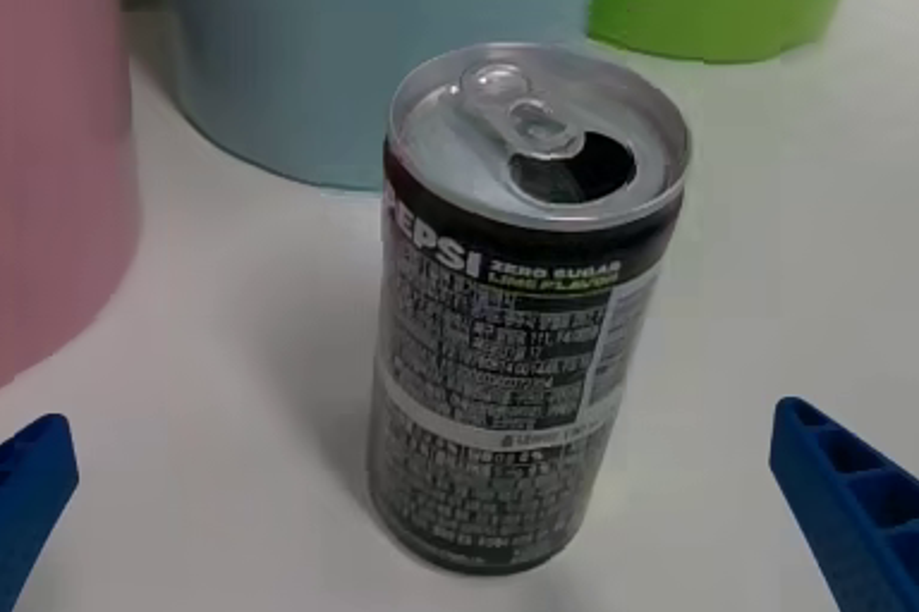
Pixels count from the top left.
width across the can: 48 millimeters
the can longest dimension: 112 millimeters
